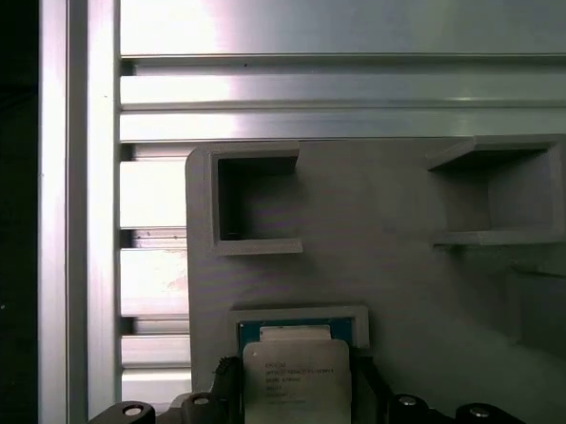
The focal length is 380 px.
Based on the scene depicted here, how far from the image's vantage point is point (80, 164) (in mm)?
172

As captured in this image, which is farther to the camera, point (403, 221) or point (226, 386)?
point (403, 221)

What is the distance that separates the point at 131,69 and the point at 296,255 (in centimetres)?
11.7

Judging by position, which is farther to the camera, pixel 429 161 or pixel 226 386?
pixel 429 161

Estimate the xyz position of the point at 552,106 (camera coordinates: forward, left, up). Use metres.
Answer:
(0.182, -0.128, 0.050)

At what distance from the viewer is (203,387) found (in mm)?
160

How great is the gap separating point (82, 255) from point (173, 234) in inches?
1.70

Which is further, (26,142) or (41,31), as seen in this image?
(26,142)

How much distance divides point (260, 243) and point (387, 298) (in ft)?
0.234

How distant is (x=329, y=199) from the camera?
6.63 inches

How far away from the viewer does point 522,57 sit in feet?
0.598

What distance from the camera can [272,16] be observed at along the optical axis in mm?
179

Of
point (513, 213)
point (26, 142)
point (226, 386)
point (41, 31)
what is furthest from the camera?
point (26, 142)

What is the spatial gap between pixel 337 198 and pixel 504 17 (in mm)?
119

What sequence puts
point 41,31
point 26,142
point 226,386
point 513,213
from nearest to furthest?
1. point 226,386
2. point 513,213
3. point 41,31
4. point 26,142

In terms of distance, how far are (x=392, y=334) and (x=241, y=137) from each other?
0.367 ft

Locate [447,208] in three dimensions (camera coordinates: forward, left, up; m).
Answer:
(0.169, -0.073, 0.001)

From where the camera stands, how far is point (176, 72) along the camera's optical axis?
17.8 centimetres

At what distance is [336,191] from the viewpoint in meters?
0.169

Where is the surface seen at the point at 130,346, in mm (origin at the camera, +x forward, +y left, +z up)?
(168, 70, -62)

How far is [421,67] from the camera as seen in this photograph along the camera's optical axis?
0.182 meters

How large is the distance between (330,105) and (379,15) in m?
0.049

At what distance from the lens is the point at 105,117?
17.3cm
